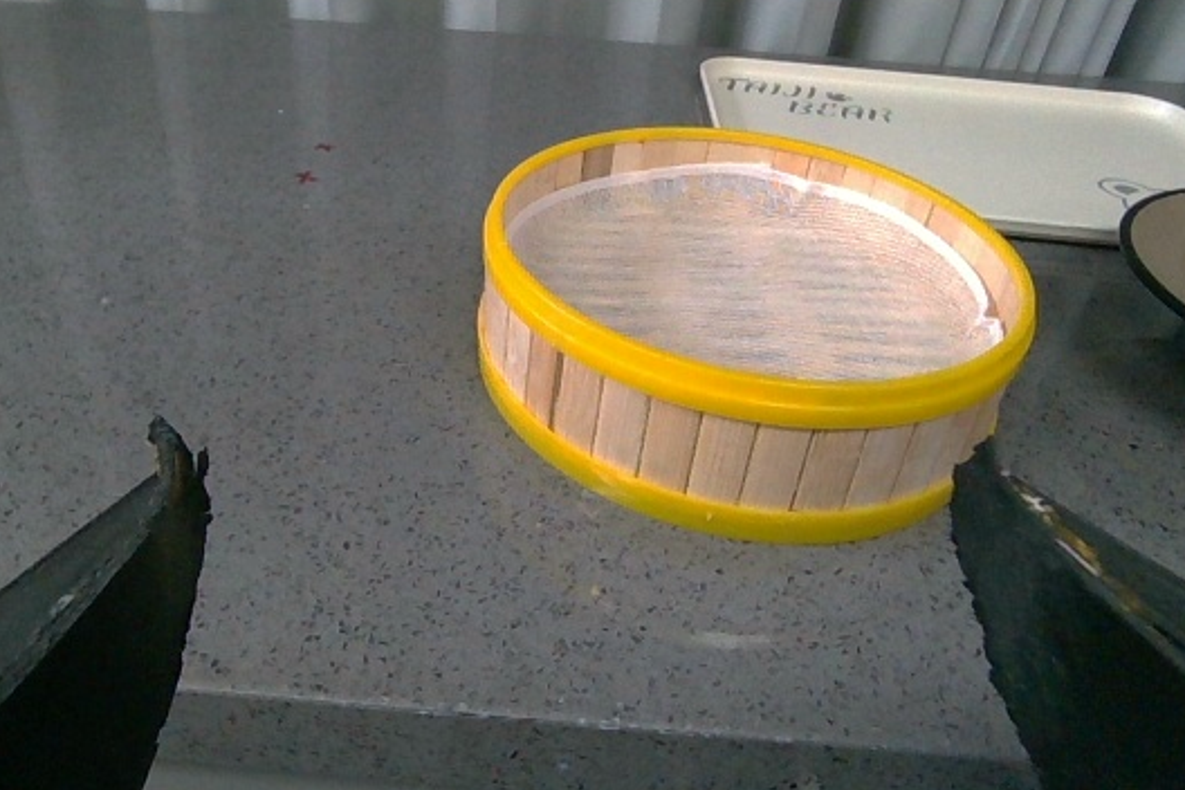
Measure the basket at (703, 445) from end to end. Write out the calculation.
True size ~ 18.4 cm
Endpoints: (486, 277), (1001, 392)
Size in the image = sqrt((1001 - 486)**2 + (392 - 277)**2) = 528 px
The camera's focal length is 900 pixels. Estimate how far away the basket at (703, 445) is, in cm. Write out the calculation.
Depth = focal length * true size / size in the image = 900 * 18.4 / 528 = 31.4 cm
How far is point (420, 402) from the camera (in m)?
0.36
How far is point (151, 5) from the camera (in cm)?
82.7
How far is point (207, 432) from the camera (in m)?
0.34
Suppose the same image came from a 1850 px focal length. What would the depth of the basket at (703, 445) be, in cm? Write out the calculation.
Depth = focal length * true size / size in the image = 1850 * 18.4 / 528 = 64.5 cm
